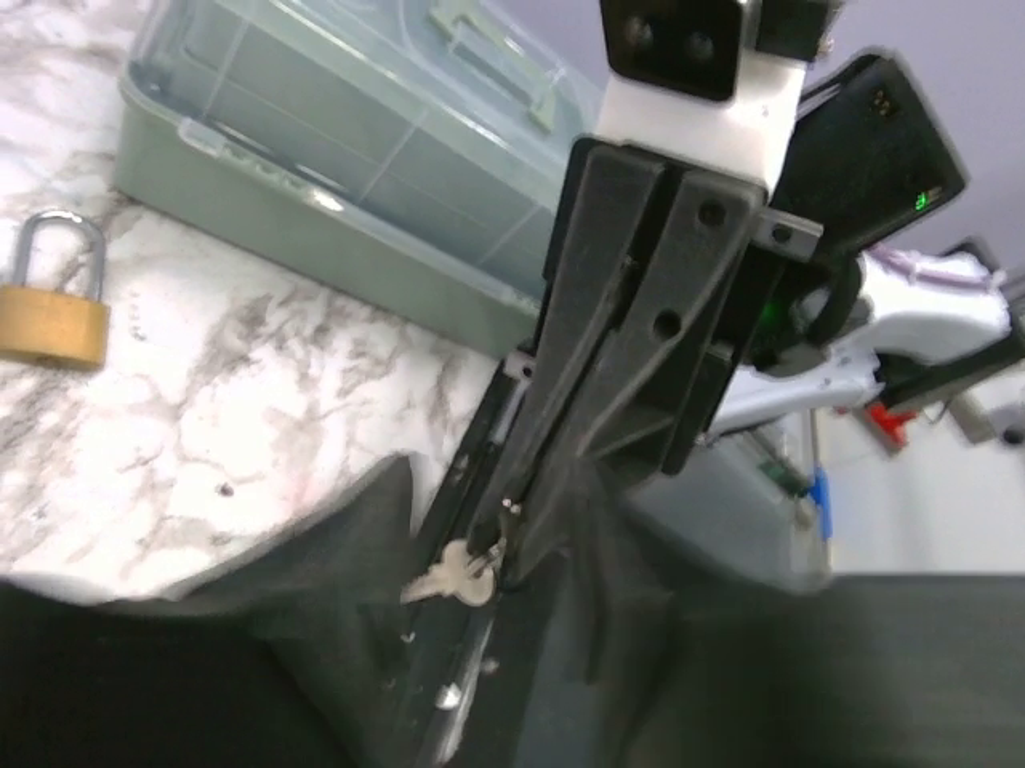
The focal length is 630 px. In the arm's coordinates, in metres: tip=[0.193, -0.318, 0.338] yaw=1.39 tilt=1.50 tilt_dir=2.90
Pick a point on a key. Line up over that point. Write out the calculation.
Key: at (465, 576)
Where the gripper would land: (139, 671)
Offset right in the image: about 0.019 m
Offset up in the image: about -0.013 m (as if seen from straight overhead; perspective puts the point's pixel above the landing spot)
Image right, in the arm's axes = (cos(yaw), sin(yaw)) = (cos(1.39), sin(1.39)) = (0.180, 0.984)
Image up, in the arm's axes = (-sin(yaw), cos(yaw)) = (-0.984, 0.180)
Move = offset right * image right + offset up * image up = 0.019 * (0.180, 0.984) + (-0.013) * (-0.984, 0.180) = (0.016, 0.016) m
New position = tip + move = (0.193, -0.318) + (0.016, 0.016) = (0.209, -0.302) m
Length of the move = sqrt(0.016^2 + 0.016^2) = 0.023 m
Lined up before moving (within 0.02 m)? 0.023 >= 0.02, so no
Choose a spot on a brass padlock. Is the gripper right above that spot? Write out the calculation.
Brass padlock: at (48, 327)
Where the gripper would land: (139, 671)
Offset right in the image: about -0.112 m
Offset up in the image: about 0.178 m
Image right, in the arm's axes = (cos(yaw), sin(yaw)) = (cos(1.39), sin(1.39)) = (0.180, 0.984)
Image up, in the arm's axes = (-sin(yaw), cos(yaw)) = (-0.984, 0.180)
Move = offset right * image right + offset up * image up = -0.112 * (0.180, 0.984) + 0.178 * (-0.984, 0.180) = (-0.195, -0.078) m
New position = tip + move = (0.193, -0.318) + (-0.195, -0.078) = (-0.002, -0.396) m
Length of the move = sqrt((-0.195)^2 + (-0.078)^2) = 0.210 m
Lined up (within 0.02 m)? 0.210 >= 0.02, so no
